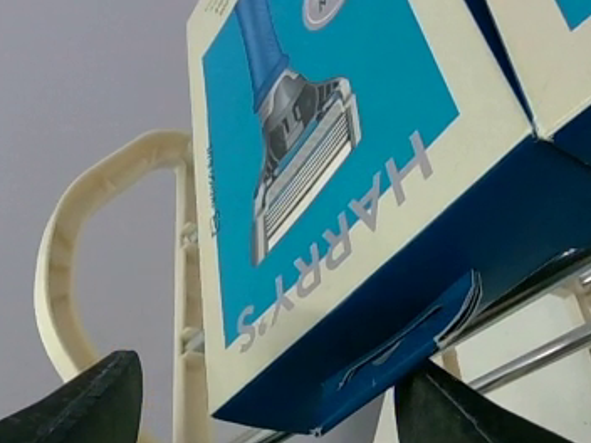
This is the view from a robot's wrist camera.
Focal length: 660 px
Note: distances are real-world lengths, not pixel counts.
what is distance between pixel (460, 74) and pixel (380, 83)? approximately 25mm
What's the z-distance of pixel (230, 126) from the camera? approximately 213mm
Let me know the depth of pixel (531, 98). approximately 111mm
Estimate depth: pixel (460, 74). approximately 127mm
